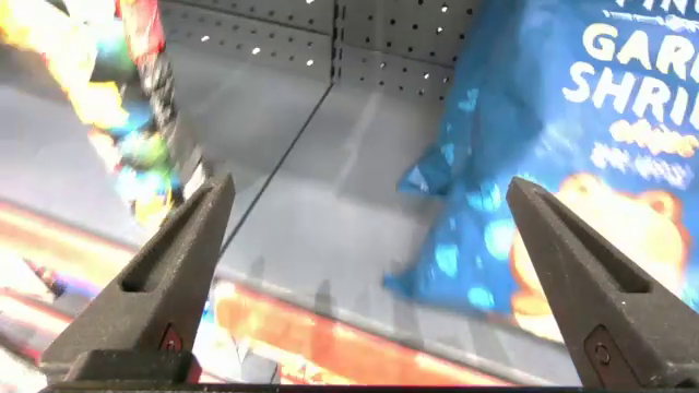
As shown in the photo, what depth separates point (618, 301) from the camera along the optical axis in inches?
2.79

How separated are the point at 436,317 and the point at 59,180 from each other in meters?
0.364

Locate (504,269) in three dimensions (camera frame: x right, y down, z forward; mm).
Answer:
(89, 41, 202)

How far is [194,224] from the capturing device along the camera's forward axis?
0.302ft

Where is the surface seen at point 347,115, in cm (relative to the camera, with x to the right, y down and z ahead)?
(0.0, -9.6, 41.6)

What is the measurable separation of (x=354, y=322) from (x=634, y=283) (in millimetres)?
198

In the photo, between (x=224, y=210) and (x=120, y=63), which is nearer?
(x=224, y=210)

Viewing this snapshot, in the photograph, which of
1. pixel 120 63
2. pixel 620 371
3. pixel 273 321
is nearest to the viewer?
pixel 620 371

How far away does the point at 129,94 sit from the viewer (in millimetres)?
192

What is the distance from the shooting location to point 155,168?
0.770 ft

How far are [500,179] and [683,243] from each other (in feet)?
0.325

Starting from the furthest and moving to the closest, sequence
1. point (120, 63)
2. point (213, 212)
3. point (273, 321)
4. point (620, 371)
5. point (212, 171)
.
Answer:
point (212, 171) > point (273, 321) > point (120, 63) > point (213, 212) > point (620, 371)

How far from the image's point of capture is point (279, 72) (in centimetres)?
47.1

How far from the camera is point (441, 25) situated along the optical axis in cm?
36.7

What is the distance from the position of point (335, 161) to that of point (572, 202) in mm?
223

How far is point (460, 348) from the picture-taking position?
24.1 cm

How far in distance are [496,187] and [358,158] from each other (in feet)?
0.610

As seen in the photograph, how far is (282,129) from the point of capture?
394 mm

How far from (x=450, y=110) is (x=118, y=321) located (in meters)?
0.290

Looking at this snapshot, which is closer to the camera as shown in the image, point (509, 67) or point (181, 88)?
point (509, 67)

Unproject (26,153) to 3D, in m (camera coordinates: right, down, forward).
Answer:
(-0.327, -0.045, 0.358)

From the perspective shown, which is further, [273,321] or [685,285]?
[273,321]

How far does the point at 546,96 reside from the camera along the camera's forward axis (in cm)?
19.2
